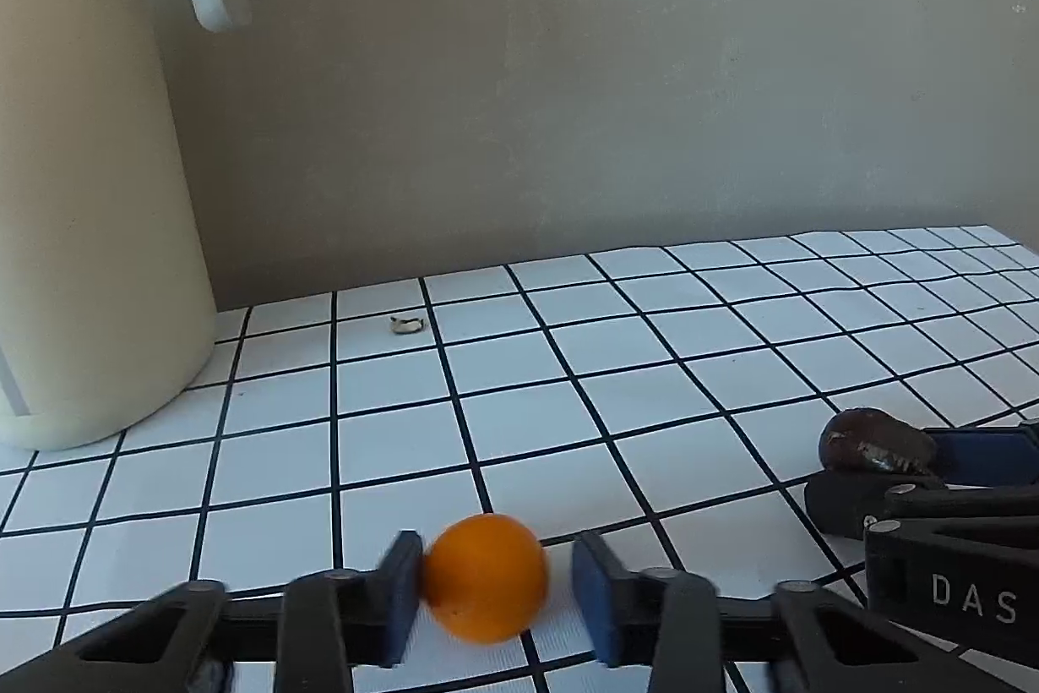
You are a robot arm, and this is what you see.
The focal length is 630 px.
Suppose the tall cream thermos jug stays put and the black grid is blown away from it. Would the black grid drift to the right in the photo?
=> yes
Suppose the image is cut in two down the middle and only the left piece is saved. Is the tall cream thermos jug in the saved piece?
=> yes
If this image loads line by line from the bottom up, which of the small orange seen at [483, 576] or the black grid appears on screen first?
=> the small orange
